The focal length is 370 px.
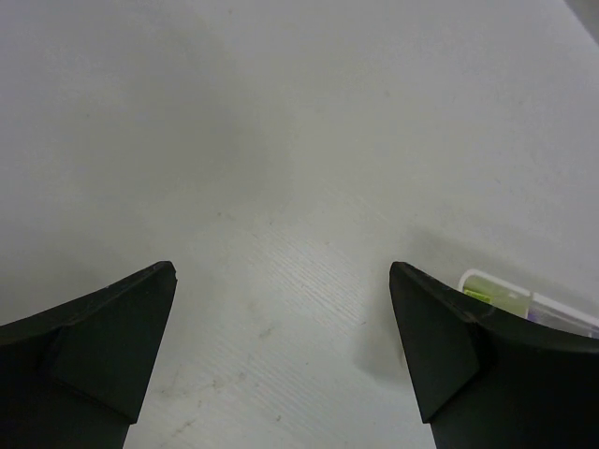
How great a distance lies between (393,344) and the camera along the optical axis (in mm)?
311

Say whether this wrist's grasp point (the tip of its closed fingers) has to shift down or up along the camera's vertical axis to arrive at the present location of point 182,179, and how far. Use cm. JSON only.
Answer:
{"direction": "up", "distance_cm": 5.3}

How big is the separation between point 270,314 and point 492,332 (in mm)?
213

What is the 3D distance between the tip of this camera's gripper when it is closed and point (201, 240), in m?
0.13

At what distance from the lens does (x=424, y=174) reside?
13.39 inches

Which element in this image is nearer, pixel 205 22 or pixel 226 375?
pixel 226 375

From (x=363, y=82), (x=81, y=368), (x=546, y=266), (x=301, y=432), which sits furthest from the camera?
(x=546, y=266)

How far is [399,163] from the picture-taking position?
33.1cm

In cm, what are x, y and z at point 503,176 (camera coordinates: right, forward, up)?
(20.8, 37.6, 5.5)

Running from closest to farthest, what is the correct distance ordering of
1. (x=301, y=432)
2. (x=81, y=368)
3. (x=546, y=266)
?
(x=81, y=368), (x=301, y=432), (x=546, y=266)

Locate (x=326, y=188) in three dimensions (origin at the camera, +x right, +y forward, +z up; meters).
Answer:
(0.020, 0.303, 0.034)

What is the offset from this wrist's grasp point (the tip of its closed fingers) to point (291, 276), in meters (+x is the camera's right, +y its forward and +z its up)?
(-0.002, 0.136, -0.020)

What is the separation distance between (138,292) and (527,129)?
43.0 cm

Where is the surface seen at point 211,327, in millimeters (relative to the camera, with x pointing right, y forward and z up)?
(-64, 260, -70)

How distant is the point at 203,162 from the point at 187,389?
161 millimetres

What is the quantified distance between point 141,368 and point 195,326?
0.14 m

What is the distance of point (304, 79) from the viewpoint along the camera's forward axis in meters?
0.31

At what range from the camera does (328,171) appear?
0.30 metres

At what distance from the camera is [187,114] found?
269 mm

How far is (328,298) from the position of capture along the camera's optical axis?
29.4 centimetres

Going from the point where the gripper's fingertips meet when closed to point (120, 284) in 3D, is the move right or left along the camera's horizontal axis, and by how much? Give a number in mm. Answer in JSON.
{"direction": "left", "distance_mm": 51}

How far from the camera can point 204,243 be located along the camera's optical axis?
0.26m

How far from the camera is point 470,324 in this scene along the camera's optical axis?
8.4 cm

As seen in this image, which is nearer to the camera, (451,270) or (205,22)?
(205,22)

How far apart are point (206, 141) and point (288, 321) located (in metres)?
0.15

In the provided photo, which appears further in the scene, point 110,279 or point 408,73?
point 408,73

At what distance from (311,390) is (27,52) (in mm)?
307
